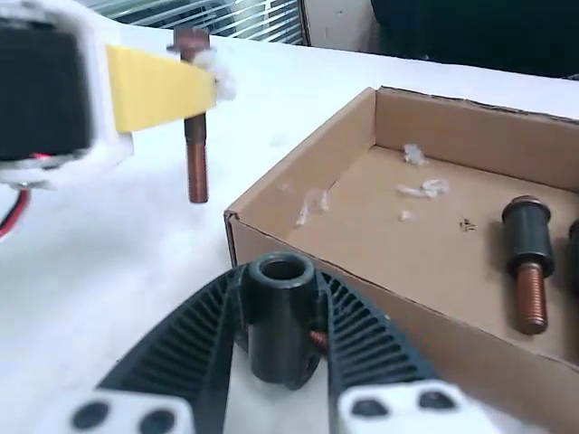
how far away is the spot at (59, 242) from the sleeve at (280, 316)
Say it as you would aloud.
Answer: One hundred ninety-two millimetres
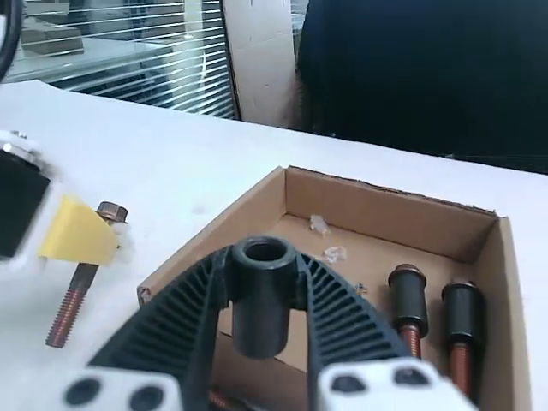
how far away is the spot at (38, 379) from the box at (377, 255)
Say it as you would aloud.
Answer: Two hundred twenty-six millimetres
